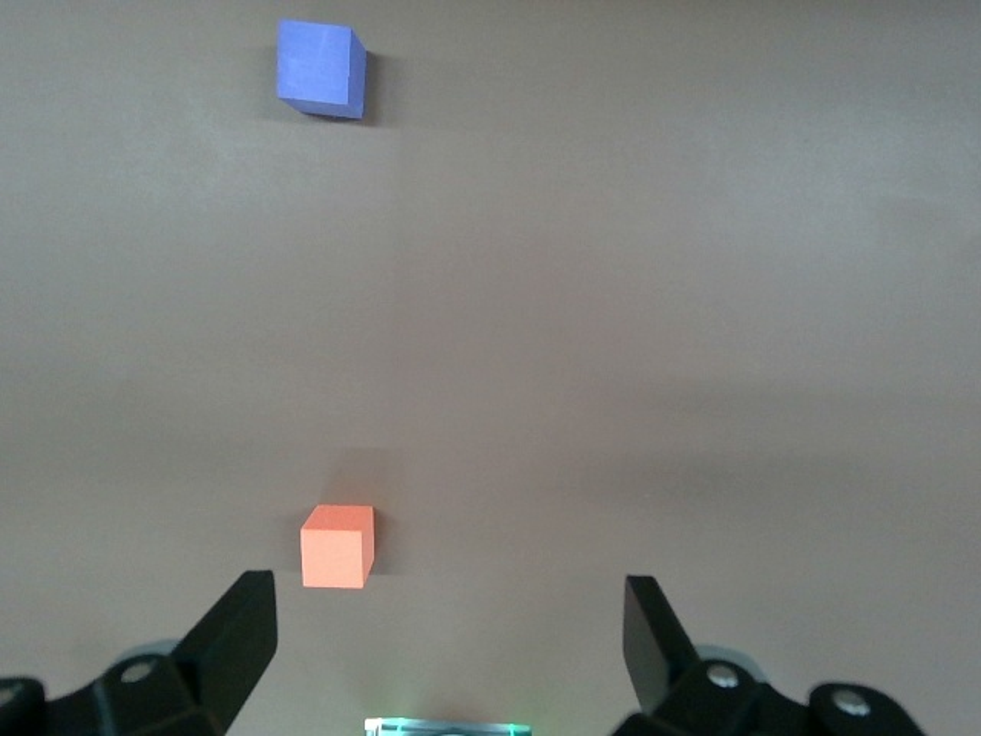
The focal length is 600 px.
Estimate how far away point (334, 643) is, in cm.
67.3
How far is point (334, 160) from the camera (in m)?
0.559
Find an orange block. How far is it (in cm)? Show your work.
Location: (339, 532)
Edges: (337, 506), (337, 586)
Size in the image = 586 - 506 = 80 px
Actual size: about 7.9 cm
Depth = focal length * actual size / size in the image = 600 * 7.9 / 80 = 59.2 cm
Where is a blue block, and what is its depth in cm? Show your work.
Location: (322, 57)
Edges: (278, 64), (365, 73)
Size in the image = sqrt((365 - 278)^2 + (73 - 64)^2) = 87 px
Actual size: about 7.4 cm
Depth = focal length * actual size / size in the image = 600 * 7.4 / 87 = 51.0 cm
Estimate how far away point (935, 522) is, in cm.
64.6
